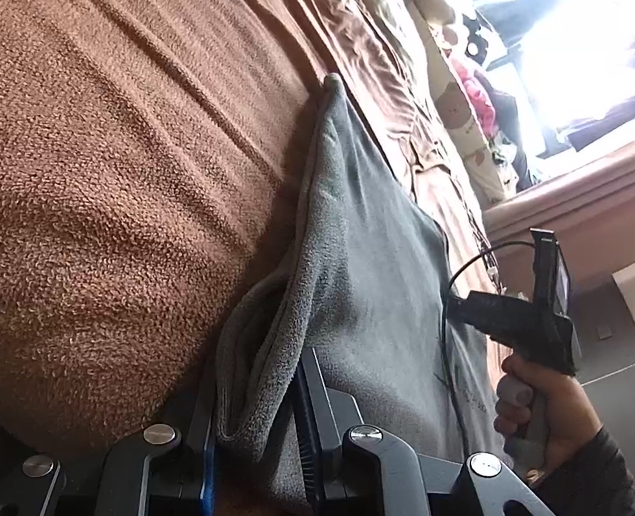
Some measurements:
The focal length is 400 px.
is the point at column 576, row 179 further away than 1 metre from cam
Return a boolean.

True

